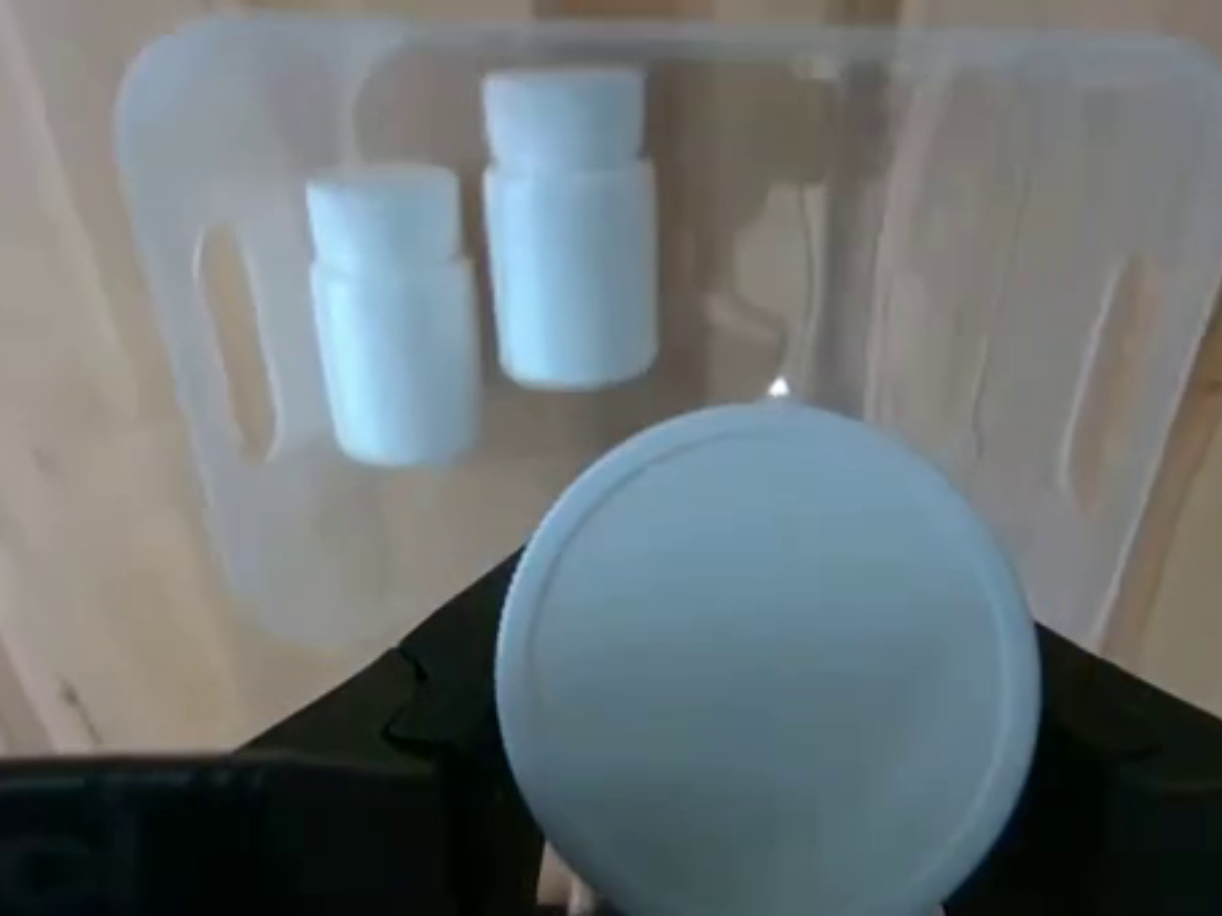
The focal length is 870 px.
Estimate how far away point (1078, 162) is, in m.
0.218
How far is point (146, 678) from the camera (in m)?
0.324
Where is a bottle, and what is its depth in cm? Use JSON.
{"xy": [573, 235], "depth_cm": 19.1}
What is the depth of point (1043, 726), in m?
0.066
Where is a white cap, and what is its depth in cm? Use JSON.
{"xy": [568, 114], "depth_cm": 18.2}
